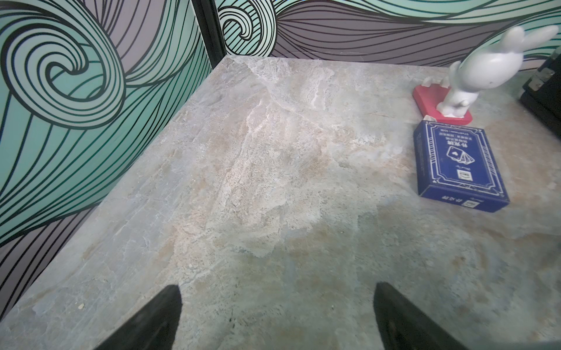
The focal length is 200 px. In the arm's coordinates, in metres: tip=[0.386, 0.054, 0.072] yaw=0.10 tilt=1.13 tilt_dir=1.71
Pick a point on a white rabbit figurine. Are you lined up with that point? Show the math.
White rabbit figurine: at (486, 69)
Going straight down, the gripper lands at: (282, 308)
Error right in the picture ~ 0.201 m
Error up in the picture ~ 0.174 m
Picture right, in the arm's axes = (cos(yaw), sin(yaw)) = (cos(0.10), sin(0.10)) = (0.995, 0.100)
Picture up, in the arm's axes = (-sin(yaw), cos(yaw)) = (-0.100, 0.995)
Move = error right * picture right + error up * picture up = 0.201 * (0.995, 0.100) + 0.174 * (-0.100, 0.995) = (0.183, 0.193) m
New position = tip + move = (0.386, 0.054) + (0.183, 0.193) = (0.569, 0.247) m
Length of the move = sqrt(0.183**2 + 0.193**2) = 0.266 m
Lined up (within 0.02 m)? 0.266 >= 0.02, so no
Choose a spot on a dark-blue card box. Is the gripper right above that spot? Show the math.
Dark-blue card box: at (455, 163)
Going straight down, the gripper lands at: (282, 308)
Error right in the picture ~ 0.164 m
Error up in the picture ~ 0.104 m
Picture right, in the arm's axes = (cos(yaw), sin(yaw)) = (cos(0.10), sin(0.10)) = (0.995, 0.100)
Picture up, in the arm's axes = (-sin(yaw), cos(yaw)) = (-0.100, 0.995)
Move = error right * picture right + error up * picture up = 0.164 * (0.995, 0.100) + 0.104 * (-0.100, 0.995) = (0.153, 0.120) m
New position = tip + move = (0.386, 0.054) + (0.153, 0.120) = (0.539, 0.174) m
Length of the move = sqrt(0.153**2 + 0.120**2) = 0.194 m
Lined up (within 0.02 m)? 0.194 >= 0.02, so no
